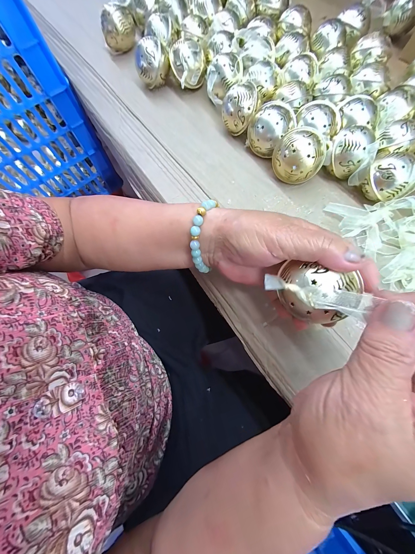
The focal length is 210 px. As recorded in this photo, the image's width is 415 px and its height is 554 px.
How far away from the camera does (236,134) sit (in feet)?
1.02

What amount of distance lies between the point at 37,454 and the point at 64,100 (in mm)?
536

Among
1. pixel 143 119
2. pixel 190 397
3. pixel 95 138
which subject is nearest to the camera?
pixel 143 119

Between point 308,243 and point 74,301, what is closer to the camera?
point 308,243

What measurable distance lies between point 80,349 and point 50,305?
4.9 centimetres

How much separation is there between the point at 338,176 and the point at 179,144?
22.9 cm

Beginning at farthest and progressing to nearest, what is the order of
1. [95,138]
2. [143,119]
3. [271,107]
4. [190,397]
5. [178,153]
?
1. [95,138]
2. [190,397]
3. [143,119]
4. [178,153]
5. [271,107]

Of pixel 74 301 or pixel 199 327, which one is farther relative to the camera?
pixel 199 327

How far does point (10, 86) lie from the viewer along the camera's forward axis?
343 millimetres

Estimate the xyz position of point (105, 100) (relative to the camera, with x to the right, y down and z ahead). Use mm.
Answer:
(-169, -291, 348)

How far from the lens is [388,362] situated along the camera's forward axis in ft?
0.33

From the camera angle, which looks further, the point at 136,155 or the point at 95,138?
the point at 95,138

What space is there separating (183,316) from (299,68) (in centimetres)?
40.8

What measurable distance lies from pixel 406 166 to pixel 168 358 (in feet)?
1.39

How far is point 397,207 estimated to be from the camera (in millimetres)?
241

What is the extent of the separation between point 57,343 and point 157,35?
0.45 metres

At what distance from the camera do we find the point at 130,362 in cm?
28.0

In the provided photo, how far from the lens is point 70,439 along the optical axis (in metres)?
0.17

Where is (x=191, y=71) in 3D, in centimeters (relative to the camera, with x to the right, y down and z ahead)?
(-2.5, -32.0, 32.8)

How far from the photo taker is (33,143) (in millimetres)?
415

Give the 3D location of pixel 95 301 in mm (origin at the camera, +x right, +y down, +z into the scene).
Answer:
(-160, 35, 299)

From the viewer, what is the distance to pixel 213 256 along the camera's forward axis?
0.660 feet

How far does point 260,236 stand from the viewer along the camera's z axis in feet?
0.52
